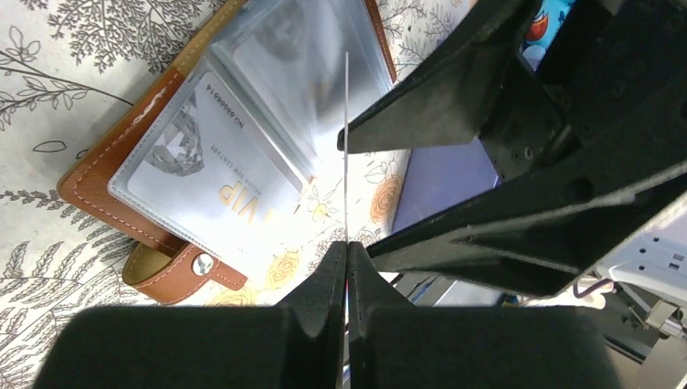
| range the surface at [203, 76] to the surface at [225, 177] | 42 mm. |
| the surface at [203, 76] z distance from camera | 147 mm. |
| sensor-to-surface at [46, 25] distance | 115 mm. |
| larger camera distance the surface at [438, 54] or the surface at [115, 157] | The surface at [438, 54]. |
| Euclidean distance the surface at [411, 258] to the surface at [46, 25] | 138 mm. |
| estimated 3D distance, the surface at [211, 77] to the surface at [115, 157] | 45 mm. |
| depth reading for the surface at [411, 258] | 148 mm. |
| the surface at [225, 177] range from camera | 167 mm. |
